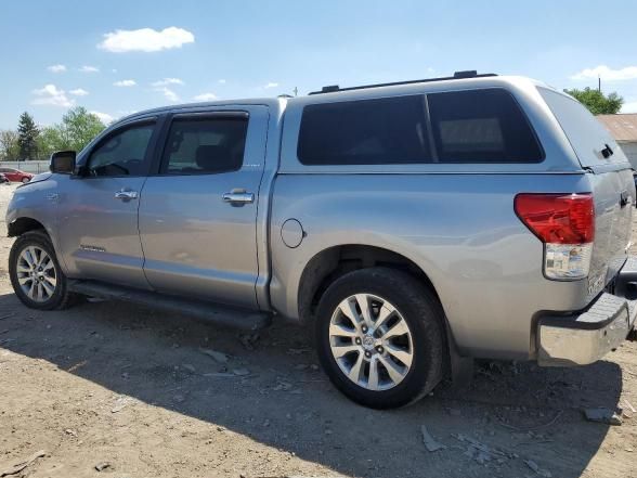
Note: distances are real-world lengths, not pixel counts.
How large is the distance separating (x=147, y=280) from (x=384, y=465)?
2585 millimetres

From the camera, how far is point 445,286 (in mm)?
3088

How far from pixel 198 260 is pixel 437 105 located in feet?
6.76

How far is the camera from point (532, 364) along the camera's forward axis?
13.6ft

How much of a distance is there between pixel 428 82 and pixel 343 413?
2.10 meters

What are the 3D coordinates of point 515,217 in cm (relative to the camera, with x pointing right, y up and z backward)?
(101, 11, -283)

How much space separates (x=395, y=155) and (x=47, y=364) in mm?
3097

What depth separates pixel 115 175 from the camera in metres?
4.81

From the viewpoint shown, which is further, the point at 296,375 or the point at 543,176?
the point at 296,375

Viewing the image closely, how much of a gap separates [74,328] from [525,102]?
4.24m

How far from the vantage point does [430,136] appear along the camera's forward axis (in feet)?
10.7

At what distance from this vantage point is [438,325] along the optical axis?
3.19 meters

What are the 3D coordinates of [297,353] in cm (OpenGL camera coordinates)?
(-17, -92, -446)

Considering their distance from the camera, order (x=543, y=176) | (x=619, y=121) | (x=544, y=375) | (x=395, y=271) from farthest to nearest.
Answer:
(x=619, y=121), (x=544, y=375), (x=395, y=271), (x=543, y=176)

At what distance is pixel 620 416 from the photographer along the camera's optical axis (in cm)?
335

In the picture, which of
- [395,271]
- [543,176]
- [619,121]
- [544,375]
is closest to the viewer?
[543,176]

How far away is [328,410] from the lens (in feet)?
11.4

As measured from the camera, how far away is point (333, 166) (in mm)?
3570

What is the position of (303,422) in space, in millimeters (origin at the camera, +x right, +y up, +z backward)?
(-88, -1102, -3342)

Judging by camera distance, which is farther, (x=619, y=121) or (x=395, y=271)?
(x=619, y=121)

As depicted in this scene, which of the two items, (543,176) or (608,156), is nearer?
(543,176)

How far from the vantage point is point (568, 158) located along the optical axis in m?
2.80

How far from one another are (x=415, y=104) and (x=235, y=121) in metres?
1.46
